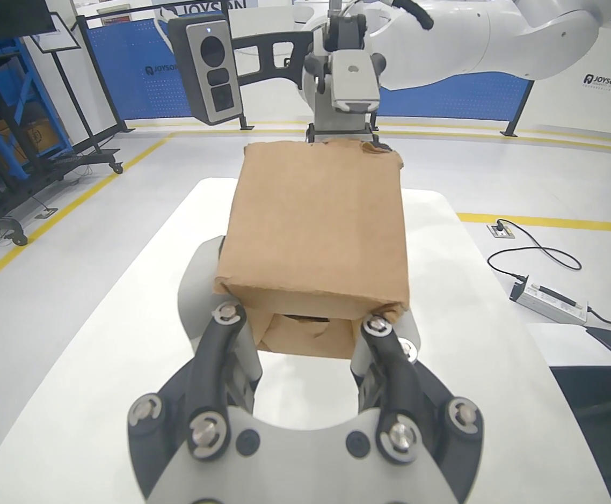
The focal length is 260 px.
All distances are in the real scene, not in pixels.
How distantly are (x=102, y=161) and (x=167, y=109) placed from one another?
3.959 feet

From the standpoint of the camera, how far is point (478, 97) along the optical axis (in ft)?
8.46

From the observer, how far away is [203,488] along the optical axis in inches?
1.87

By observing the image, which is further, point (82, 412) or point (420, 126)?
point (420, 126)

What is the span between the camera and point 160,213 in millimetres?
1661

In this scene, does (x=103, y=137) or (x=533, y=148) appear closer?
(x=533, y=148)

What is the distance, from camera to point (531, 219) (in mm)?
1552

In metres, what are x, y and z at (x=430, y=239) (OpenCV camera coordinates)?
(0.234, -0.023, 0.477)

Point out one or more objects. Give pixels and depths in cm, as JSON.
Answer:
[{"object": "carton", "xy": [314, 232], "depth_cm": 9.6}]

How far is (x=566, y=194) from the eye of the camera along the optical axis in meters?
1.77

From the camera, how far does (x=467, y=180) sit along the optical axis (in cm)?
196.7

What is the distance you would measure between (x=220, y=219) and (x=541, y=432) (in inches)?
21.78

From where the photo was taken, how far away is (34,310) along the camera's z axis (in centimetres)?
107.5

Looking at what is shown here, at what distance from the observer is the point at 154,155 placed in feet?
7.91

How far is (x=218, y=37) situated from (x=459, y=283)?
1.381ft

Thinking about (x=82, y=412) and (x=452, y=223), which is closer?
(x=82, y=412)

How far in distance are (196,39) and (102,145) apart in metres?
3.47

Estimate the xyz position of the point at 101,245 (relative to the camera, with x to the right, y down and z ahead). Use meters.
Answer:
(-1.170, -0.039, 1.425)
